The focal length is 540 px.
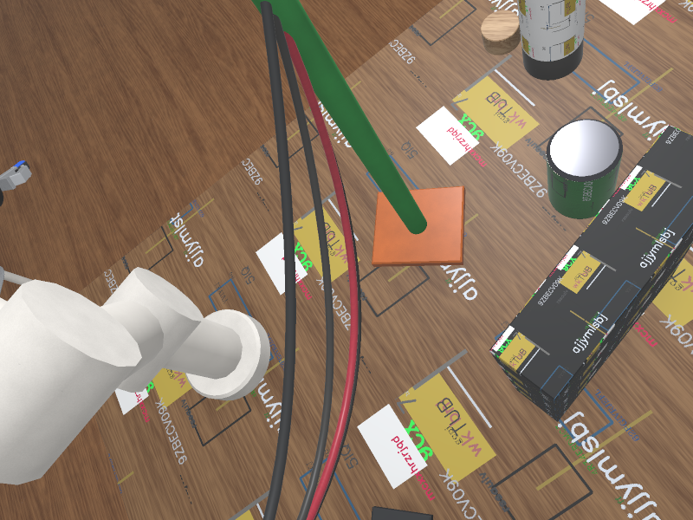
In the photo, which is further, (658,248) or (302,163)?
(302,163)

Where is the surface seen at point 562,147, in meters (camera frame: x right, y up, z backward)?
(0.229, 0.119, -0.574)

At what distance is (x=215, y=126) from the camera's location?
2.227 m

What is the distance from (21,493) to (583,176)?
7.325 feet

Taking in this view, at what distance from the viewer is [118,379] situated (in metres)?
0.365

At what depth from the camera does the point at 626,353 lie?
59.0 cm

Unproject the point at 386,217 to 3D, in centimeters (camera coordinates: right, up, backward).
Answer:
(5.4, 5.7, -72.9)

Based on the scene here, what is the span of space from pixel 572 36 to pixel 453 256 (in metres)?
0.301

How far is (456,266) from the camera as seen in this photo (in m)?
0.689

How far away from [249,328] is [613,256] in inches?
19.12

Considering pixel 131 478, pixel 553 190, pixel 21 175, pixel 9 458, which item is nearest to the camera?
pixel 9 458

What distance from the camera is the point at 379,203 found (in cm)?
74.0

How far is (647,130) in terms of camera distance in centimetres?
65.8

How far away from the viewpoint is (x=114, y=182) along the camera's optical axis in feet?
7.651

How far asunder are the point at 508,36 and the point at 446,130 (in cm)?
14.7

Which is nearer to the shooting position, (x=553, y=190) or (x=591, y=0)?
(x=553, y=190)

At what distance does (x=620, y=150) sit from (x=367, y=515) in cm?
48.9

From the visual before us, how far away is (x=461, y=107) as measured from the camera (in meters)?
0.760

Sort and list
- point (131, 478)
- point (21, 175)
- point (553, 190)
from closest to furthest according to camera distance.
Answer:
1. point (553, 190)
2. point (21, 175)
3. point (131, 478)

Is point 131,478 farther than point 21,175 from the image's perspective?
Yes

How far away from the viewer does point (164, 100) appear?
7.834 feet

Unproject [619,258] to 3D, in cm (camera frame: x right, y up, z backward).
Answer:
(18.5, 0.1, -36.6)

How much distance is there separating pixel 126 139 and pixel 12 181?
6.009 ft
